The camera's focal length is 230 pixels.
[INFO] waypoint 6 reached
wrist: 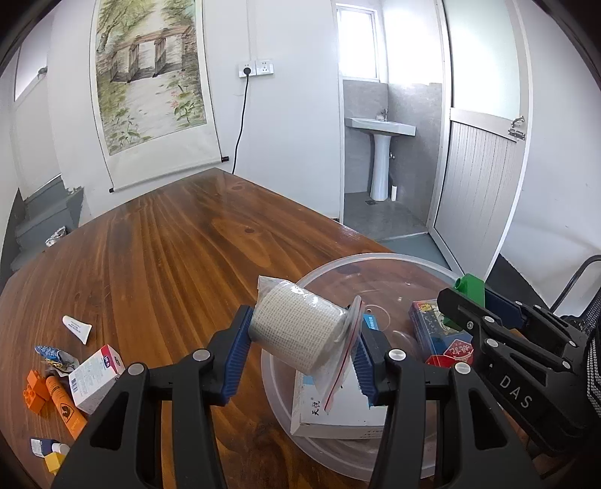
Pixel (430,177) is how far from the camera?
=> Depth: 153.0 cm.
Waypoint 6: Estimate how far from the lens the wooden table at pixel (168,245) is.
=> Depth: 36.0 cm.
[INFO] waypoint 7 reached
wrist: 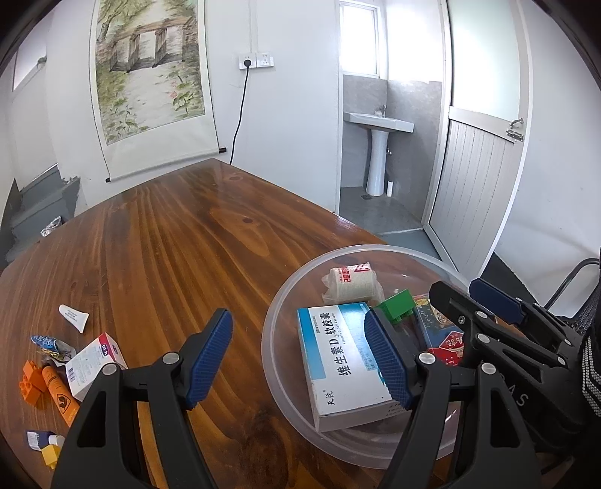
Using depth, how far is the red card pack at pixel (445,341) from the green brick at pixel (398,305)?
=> Looks like 5.8 cm.
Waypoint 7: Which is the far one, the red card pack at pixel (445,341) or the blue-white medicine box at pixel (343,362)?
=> The red card pack.
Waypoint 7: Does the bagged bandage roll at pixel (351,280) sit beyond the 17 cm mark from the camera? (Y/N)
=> Y.
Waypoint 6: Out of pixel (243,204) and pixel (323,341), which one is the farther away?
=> Pixel (243,204) is further away.
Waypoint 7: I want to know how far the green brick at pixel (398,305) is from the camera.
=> 18.9 cm.
